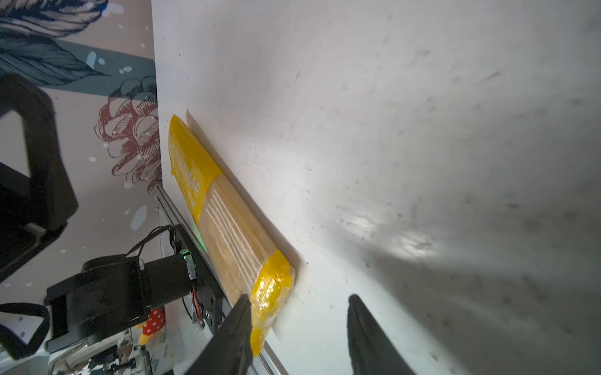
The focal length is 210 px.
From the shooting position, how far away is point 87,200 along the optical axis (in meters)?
0.478

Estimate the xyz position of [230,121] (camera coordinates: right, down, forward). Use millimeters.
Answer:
(-68, -58, 208)

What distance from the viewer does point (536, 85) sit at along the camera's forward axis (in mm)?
62

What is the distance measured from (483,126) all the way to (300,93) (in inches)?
3.67

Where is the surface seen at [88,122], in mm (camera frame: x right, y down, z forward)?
(-443, -121, 443)

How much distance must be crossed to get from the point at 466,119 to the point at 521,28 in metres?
0.026

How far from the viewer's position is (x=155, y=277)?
294mm

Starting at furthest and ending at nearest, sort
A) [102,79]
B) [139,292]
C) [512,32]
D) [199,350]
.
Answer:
[102,79], [199,350], [139,292], [512,32]

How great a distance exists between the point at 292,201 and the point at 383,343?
0.314 ft

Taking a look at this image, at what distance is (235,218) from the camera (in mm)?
182

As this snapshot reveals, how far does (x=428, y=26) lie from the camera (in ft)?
0.259

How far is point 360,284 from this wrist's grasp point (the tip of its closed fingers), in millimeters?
41

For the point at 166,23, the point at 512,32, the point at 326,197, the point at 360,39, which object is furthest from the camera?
the point at 166,23

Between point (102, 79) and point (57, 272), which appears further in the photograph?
point (57, 272)

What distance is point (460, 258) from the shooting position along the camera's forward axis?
0.081 metres

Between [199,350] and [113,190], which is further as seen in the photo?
[113,190]

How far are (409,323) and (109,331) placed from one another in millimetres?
316

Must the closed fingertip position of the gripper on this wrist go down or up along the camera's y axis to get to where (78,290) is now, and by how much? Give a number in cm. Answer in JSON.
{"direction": "down", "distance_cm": 6.3}

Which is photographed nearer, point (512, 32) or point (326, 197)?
point (512, 32)

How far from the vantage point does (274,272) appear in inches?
5.82

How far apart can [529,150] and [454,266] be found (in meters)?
0.045

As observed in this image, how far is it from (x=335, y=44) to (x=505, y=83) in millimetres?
74

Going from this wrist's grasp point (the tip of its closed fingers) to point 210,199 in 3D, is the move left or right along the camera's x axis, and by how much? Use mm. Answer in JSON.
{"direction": "left", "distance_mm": 86}

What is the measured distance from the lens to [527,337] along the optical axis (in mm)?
69

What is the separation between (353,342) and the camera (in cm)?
8.3

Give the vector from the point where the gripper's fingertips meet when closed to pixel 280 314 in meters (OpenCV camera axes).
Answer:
(-0.015, 0.053, 0.084)

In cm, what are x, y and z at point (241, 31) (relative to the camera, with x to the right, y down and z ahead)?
(-4.8, -12.0, 17.7)
